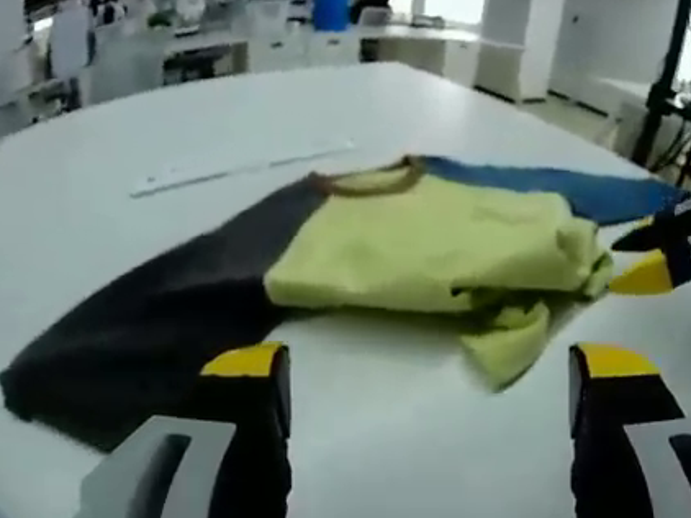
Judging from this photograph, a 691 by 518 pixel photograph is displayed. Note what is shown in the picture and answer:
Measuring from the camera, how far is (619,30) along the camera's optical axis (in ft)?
8.55

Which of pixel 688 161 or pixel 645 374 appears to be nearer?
pixel 645 374

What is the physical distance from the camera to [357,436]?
0.544 ft

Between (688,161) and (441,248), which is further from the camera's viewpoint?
(688,161)

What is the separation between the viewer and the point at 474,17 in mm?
4105

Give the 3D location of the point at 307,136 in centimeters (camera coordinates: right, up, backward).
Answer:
(-5.8, 16.7, -46.6)

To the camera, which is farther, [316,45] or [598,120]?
[598,120]

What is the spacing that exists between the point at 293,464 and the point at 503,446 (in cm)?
10.7

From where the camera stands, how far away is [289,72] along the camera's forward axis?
81.2 cm

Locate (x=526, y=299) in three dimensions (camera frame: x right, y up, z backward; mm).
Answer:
(119, -31, -211)

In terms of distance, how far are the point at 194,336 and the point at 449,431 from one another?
0.16 metres

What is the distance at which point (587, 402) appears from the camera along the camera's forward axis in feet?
0.23

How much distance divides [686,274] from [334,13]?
8.537 feet

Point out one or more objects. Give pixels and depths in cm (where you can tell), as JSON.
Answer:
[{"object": "brown collar", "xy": [372, 174], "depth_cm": 37.3}, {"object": "blue sleeve", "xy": [560, 186]}, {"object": "white table", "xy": [429, 505]}, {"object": "dark grey sleeve", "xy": [135, 333]}]

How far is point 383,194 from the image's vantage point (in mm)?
337

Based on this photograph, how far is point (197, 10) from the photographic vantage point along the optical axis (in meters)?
4.02

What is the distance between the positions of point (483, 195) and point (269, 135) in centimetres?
31.1

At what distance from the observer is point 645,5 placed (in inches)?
83.37
